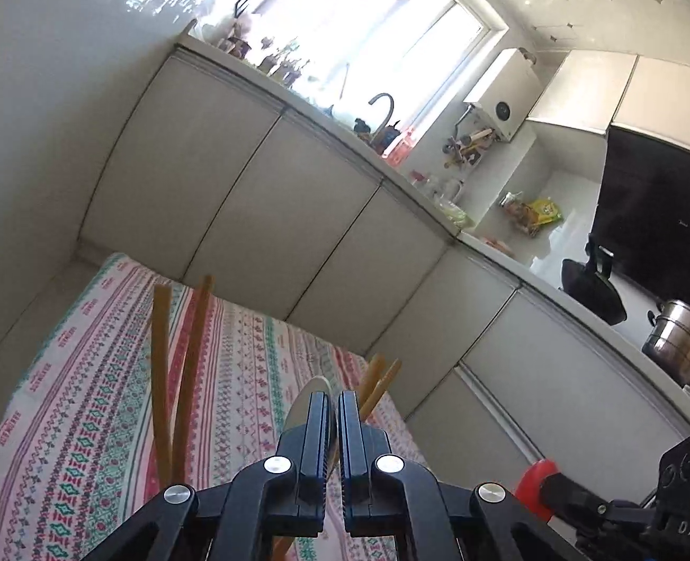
Range to the sink tap at (392, 108)? [meters] No need to be exact. Reply in plain English. Along the camera's viewing axis, the sink tap at (392, 108) is 1.3 metres out.
Which is at less depth: the surface at (588, 192) or the black wok at (594, 284)? Reply in plain English. Depth-wise, of the surface at (588, 192) and the black wok at (594, 284), the nearer is the black wok at (594, 284).
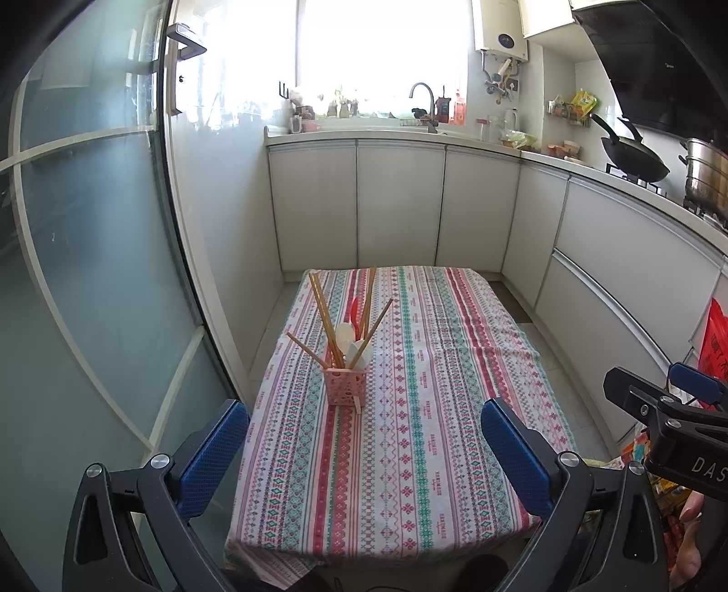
Range to the surface at (368, 151)? [meters] No need to be exact. Reply in plain English. Along the camera's viewing axis, the surface at (368, 151) is 1.1 metres out.
Which is at less depth: the surface at (552, 369) or the light pink holder at (345, 386)? Reply in plain English. Depth-wise, of the surface at (552, 369) and the light pink holder at (345, 386), the nearer is the light pink holder at (345, 386).
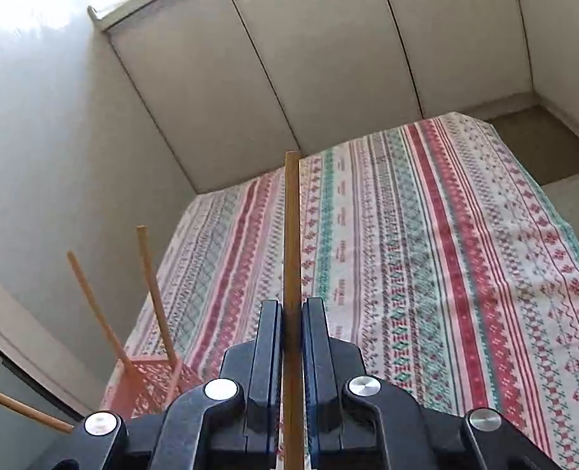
Range to the surface at (4, 133)? [meters] No need to be exact. Reply in plain English. Along the camera's viewing axis, the surface at (4, 133) is 0.6 metres out.
Which is at less depth: the pink perforated holder at (151, 378) or the patterned tablecloth at (432, 267)? Reply in plain English. Depth-wise, of the pink perforated holder at (151, 378) and the patterned tablecloth at (432, 267), the nearer is the pink perforated holder.
